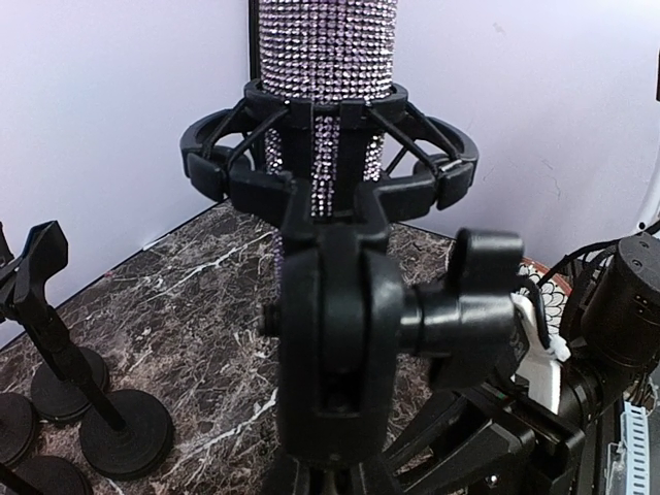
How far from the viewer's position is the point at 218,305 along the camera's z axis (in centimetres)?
48.1

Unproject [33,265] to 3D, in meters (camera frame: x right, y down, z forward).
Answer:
(-0.189, 0.011, 0.179)

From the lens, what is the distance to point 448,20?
507mm

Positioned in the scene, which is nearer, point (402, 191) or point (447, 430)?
point (402, 191)

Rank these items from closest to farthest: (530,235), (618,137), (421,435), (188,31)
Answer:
(421,435), (618,137), (188,31), (530,235)

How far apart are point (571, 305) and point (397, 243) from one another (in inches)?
16.35

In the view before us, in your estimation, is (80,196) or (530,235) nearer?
(80,196)

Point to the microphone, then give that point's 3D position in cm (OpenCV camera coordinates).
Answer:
(325, 52), at (0.1, -5.1, 8.3)

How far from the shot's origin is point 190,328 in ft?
1.443

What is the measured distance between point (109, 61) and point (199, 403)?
1.694 ft

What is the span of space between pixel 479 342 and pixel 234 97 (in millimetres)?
778

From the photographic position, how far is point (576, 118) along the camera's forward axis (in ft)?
1.545

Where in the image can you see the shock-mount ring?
(206, 144)

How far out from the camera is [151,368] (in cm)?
38.1

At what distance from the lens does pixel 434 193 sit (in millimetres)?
93

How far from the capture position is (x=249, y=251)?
1.943 feet

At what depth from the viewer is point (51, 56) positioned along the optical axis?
13.68 inches

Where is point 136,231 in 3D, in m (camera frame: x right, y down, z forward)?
(-0.342, -0.032, 0.595)

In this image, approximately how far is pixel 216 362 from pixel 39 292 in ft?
0.822
